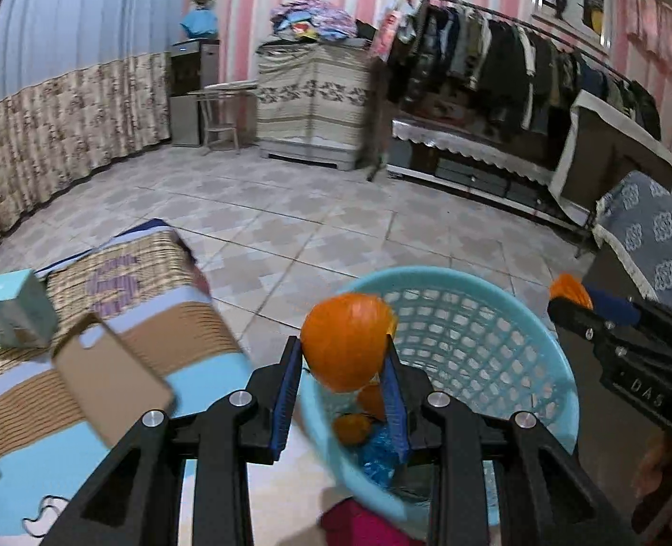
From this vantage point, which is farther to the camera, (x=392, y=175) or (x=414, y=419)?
(x=392, y=175)

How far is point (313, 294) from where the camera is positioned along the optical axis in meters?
0.98

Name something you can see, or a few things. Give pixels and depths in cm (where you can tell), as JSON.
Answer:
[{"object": "teal box", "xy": [15, 307]}, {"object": "brown phone case", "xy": [111, 384], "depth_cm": 17.1}, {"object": "striped blanket", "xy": [158, 274], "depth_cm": 27.9}, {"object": "red cloth", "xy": [367, 536]}, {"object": "light blue mesh basket", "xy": [491, 346]}, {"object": "orange peel", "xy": [346, 338], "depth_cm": 10.9}]

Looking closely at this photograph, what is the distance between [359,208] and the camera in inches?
59.13

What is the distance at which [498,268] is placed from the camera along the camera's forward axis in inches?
47.82

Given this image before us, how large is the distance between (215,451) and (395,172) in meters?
2.04

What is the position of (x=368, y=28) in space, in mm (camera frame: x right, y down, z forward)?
(220, -1693, 1503)

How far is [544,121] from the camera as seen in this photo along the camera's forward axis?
122.6 centimetres

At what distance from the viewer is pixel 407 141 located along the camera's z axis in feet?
5.80

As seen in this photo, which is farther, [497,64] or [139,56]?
[139,56]

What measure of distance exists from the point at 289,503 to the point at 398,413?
0.415ft

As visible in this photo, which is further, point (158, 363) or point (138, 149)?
point (138, 149)

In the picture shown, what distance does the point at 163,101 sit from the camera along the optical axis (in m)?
2.07

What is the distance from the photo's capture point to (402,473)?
0.914 ft

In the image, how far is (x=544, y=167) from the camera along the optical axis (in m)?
1.51

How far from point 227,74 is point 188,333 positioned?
2785 mm

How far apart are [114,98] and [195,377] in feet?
8.91

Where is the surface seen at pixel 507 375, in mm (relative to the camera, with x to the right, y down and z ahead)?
(195, 118, 280)
